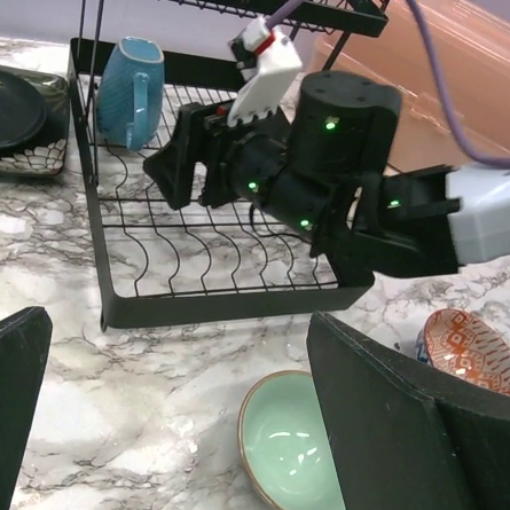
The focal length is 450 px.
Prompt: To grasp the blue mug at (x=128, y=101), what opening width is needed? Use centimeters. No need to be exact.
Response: 7 centimeters.

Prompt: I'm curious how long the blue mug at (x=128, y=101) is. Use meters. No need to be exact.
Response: 0.12 meters.

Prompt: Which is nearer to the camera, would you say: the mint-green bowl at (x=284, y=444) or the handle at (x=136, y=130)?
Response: The mint-green bowl.

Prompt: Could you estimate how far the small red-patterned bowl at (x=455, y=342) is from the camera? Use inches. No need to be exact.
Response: 21 inches.

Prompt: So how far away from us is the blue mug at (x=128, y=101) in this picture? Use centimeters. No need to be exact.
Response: 50 centimeters.

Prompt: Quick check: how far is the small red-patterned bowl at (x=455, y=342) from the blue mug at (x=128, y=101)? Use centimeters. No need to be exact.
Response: 47 centimeters.

